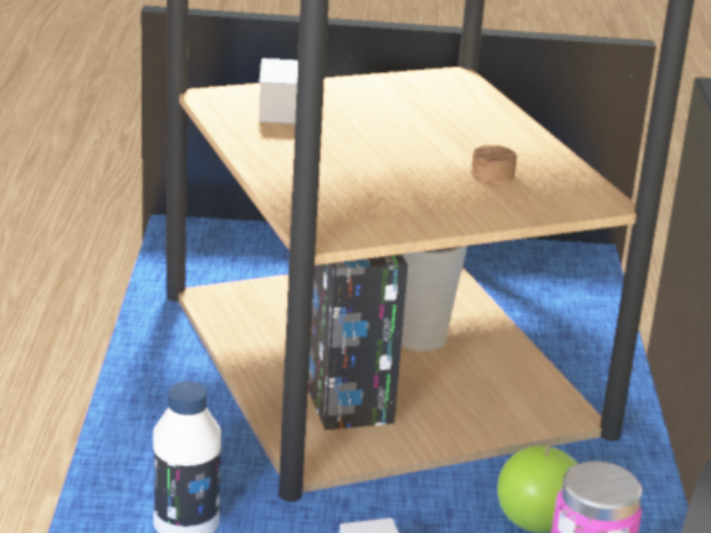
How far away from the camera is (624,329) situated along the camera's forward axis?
52.97 inches

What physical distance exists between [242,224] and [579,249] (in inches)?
15.12

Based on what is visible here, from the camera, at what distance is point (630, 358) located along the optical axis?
1.360m

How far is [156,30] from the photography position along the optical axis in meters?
1.652

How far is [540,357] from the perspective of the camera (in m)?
1.508

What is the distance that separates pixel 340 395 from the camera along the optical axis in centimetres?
135.8

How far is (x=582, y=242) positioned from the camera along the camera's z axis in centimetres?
175.8

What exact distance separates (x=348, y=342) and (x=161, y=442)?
209 mm

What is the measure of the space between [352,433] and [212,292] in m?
0.286

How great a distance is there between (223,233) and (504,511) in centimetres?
58.3

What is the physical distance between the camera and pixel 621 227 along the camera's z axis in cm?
174.8

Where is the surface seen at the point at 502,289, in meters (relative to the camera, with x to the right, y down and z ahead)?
(0.158, 0.025, 1.647)

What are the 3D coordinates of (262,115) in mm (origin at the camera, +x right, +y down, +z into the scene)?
(-86, -140, 1423)

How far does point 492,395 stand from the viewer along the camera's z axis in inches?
56.73
